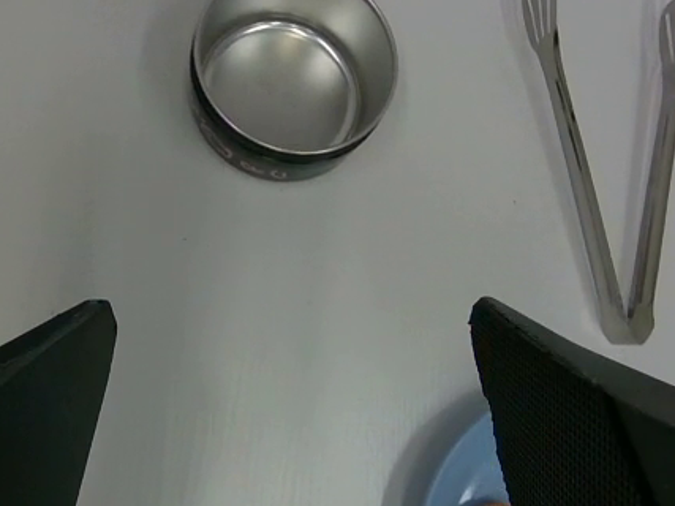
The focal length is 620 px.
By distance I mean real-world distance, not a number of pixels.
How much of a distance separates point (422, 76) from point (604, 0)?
173 millimetres

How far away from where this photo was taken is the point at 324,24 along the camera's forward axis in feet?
1.283

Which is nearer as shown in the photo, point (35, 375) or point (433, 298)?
point (35, 375)

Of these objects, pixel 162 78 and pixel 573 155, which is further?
pixel 573 155

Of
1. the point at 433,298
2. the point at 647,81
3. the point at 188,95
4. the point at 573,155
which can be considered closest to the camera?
the point at 188,95

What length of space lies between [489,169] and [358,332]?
14.9 cm

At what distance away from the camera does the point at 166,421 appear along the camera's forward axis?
35.5 cm

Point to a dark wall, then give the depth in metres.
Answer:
(272, 157), 0.343 metres

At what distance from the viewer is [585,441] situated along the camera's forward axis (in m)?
0.097

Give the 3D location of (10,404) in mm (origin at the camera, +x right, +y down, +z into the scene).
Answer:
(-52, 24, 94)

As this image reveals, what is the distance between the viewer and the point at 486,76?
0.451m

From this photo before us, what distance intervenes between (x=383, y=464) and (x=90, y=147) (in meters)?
0.265

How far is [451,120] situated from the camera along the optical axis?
437 mm

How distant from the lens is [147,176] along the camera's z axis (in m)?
0.375

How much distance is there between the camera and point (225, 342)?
0.371 meters

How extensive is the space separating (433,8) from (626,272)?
23.3 centimetres

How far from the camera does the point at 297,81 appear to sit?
1.312 ft

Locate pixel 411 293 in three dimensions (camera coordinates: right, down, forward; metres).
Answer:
(0.047, 0.026, 0.408)
